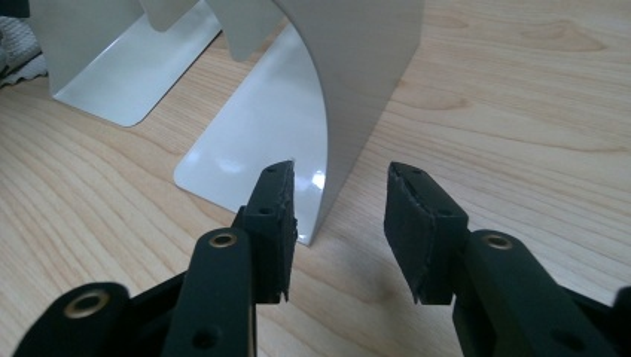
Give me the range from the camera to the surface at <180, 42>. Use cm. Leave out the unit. 23.2
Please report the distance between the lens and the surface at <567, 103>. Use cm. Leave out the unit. 15.0
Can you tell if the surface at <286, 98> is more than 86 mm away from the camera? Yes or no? yes
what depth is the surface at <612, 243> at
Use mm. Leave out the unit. 116
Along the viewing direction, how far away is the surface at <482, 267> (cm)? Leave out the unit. 6.2
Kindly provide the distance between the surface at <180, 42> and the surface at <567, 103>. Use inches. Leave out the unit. 9.4
